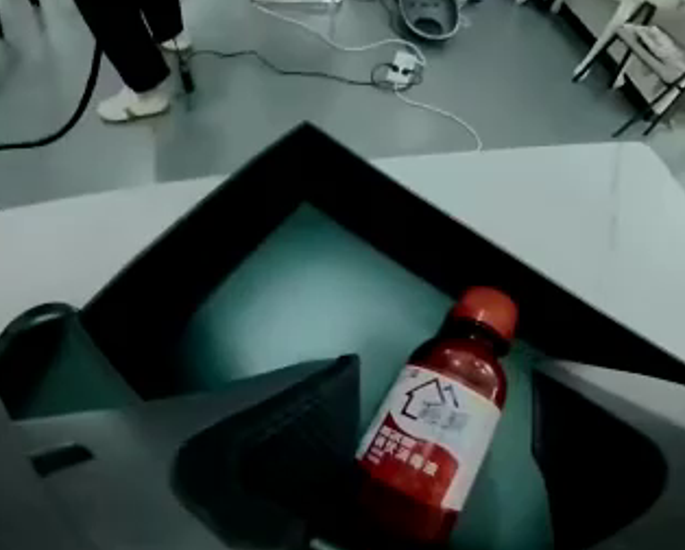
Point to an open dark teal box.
(256, 280)
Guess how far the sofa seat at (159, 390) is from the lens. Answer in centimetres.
no sofa seat visible
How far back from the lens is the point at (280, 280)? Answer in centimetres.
19.1
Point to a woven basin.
no woven basin in this image
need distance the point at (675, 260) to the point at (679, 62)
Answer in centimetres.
179.2
